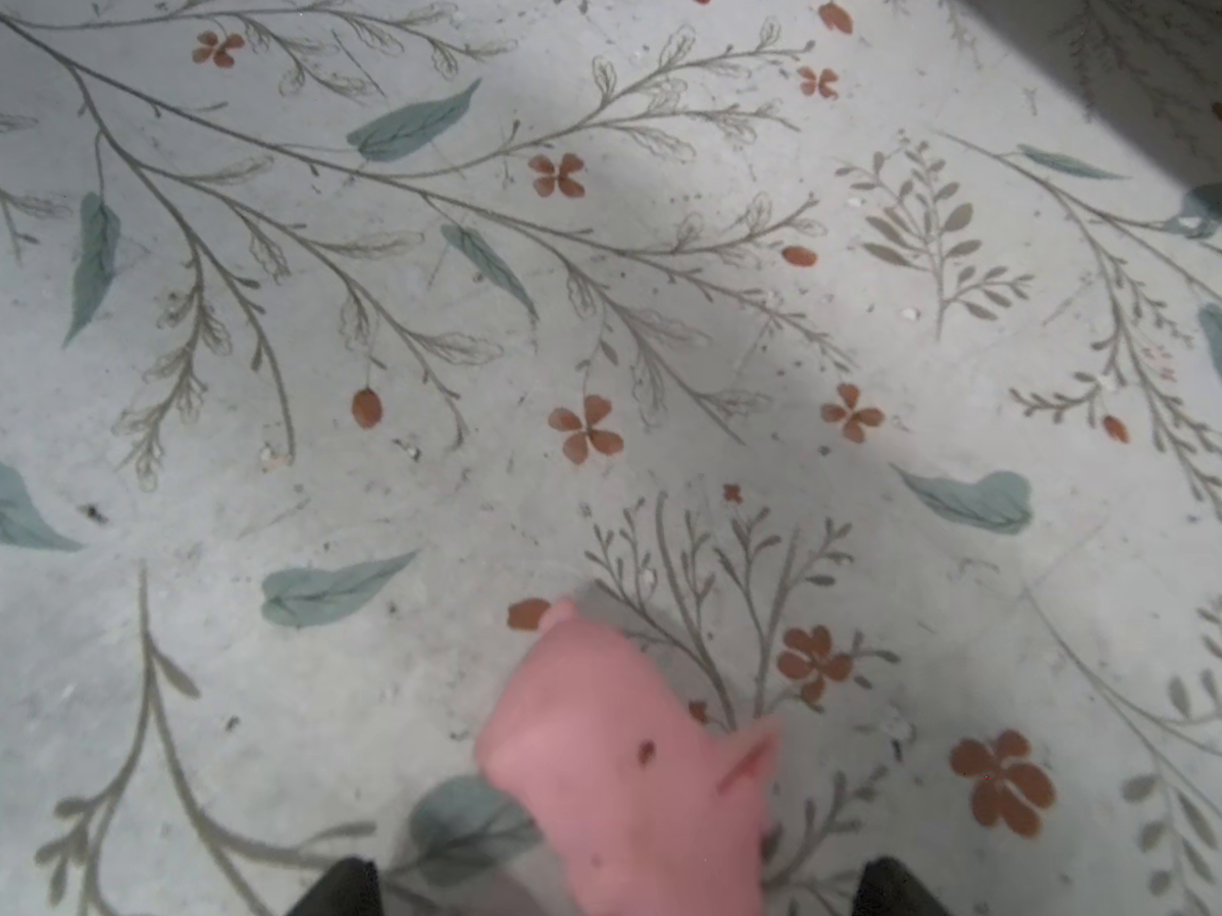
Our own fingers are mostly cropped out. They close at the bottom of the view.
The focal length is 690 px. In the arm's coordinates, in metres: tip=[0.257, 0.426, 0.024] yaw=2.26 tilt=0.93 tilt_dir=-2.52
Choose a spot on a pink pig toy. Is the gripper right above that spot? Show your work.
Pink pig toy: pixel (646, 796)
Spot straight below the gripper: (611, 894)
Offset right in the picture ~ 0.003 m
Offset up in the picture ~ 0.009 m
Picture right, in the arm's axes = (cos(yaw), sin(yaw)) = (cos(2.26), sin(2.26)) = (-0.636, 0.772)
Picture up, in the arm's axes = (-sin(yaw), cos(yaw)) = (-0.772, -0.636)
Move = offset right * picture right + offset up * picture up = 0.003 * (-0.636, 0.772) + 0.009 * (-0.772, -0.636) = (-0.009, -0.003) m
Target = tip + move = (0.257, 0.426) + (-0.009, -0.003) = (0.248, 0.423) m
Distance to move = sqrt((-0.009)**2 + (-0.003)**2) = 0.009 m
Lined up (within 0.02 m)? 0.009 < 0.02, so yes
